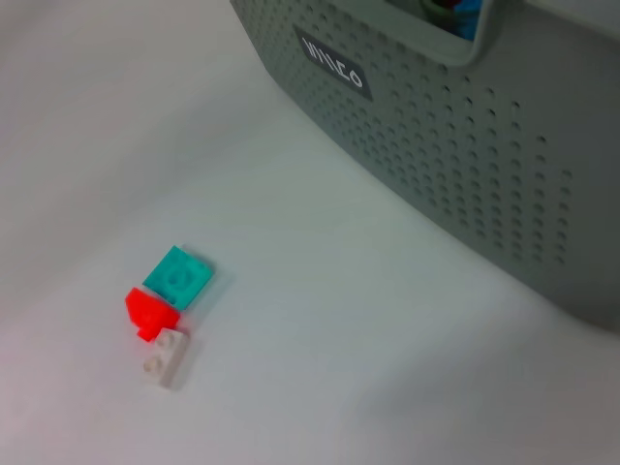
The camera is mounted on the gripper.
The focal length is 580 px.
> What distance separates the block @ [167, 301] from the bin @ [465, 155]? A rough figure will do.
~21 centimeters.
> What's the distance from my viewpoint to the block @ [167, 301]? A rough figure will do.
~36 centimeters.
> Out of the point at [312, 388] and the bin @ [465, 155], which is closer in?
The bin @ [465, 155].
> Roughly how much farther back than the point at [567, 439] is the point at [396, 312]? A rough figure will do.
~5 centimeters.
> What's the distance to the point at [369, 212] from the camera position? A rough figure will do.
~36 centimeters.
